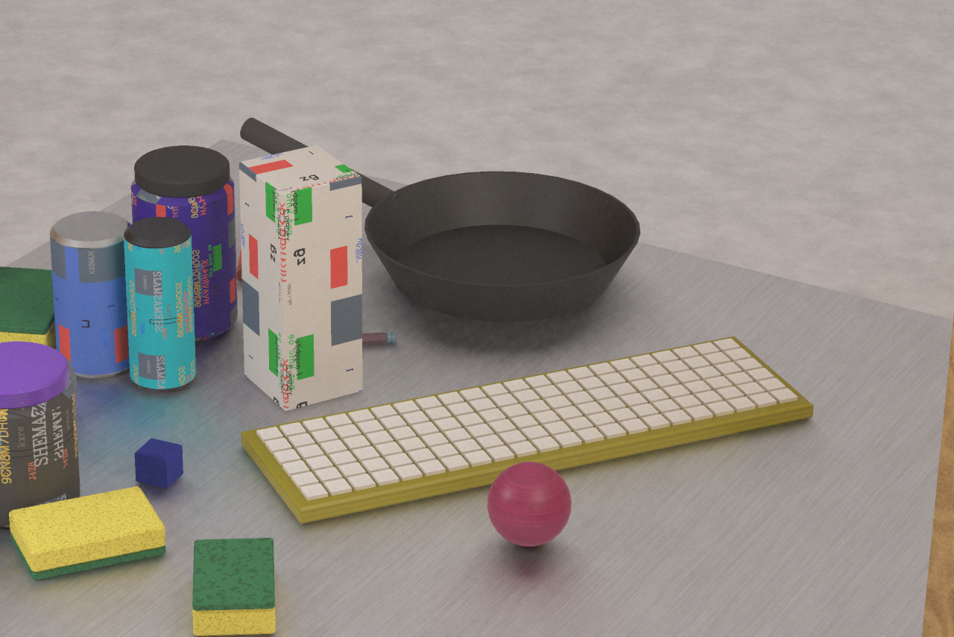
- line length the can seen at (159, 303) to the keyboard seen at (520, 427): 0.30 m
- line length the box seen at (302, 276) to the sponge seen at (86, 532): 0.29 m
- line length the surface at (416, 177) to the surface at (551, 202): 1.70 m
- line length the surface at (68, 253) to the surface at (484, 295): 0.35 m
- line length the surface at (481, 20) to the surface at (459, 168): 0.64 m
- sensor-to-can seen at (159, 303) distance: 2.24 m
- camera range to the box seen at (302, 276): 2.21 m
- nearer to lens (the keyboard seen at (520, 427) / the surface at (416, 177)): The keyboard seen at (520, 427)
